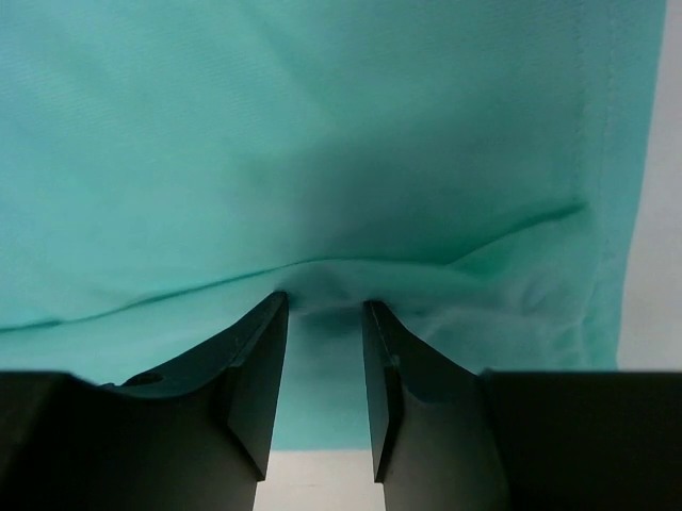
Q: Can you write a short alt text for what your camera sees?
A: A dark robot gripper hovers over a wrinkled teal cloth on a pale surface.
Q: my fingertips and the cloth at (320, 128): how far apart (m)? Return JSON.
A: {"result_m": 0.063}
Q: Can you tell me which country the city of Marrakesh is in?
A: Marrakesh is in Morocco.
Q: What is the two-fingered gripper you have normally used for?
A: It's used for grasping, holding and moving objects.
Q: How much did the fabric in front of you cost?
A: Can't tell from the photo.
